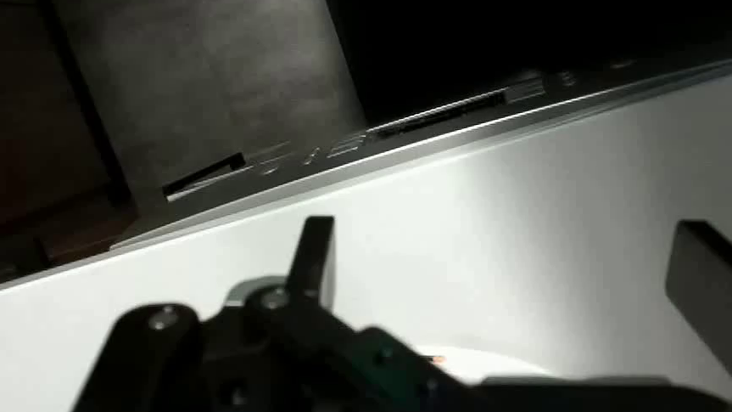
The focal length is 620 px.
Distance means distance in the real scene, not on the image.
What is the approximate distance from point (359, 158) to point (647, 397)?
1.239 feet

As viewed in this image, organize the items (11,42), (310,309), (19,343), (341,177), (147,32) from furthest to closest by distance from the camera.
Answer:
(147,32)
(11,42)
(19,343)
(341,177)
(310,309)

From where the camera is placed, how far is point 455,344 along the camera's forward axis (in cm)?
44.5

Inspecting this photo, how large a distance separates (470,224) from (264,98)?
1.046 meters

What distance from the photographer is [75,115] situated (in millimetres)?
1380

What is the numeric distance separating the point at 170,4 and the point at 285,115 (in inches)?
14.06

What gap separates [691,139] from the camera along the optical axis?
1.236 feet

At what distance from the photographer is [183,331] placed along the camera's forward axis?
10.6 cm

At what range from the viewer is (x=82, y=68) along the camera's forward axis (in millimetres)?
1466

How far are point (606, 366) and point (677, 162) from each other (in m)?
0.145

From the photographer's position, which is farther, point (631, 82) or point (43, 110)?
point (43, 110)

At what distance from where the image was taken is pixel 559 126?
0.394m

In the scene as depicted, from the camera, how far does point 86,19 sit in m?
1.436

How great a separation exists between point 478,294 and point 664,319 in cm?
12.1

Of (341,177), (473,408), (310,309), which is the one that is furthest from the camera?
(341,177)

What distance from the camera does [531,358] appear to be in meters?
0.433

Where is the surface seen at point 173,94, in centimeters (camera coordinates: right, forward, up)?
(-44.3, 143.6, 25.7)

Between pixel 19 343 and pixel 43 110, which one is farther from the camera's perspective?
pixel 43 110

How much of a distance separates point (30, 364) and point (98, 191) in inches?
35.88

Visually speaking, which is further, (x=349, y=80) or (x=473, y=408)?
(x=349, y=80)

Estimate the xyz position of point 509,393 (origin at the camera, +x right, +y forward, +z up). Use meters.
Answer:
(0.022, 0.096, -0.029)

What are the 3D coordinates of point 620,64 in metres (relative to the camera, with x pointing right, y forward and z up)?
(0.202, 0.483, 0.113)

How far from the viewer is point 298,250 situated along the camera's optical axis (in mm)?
139
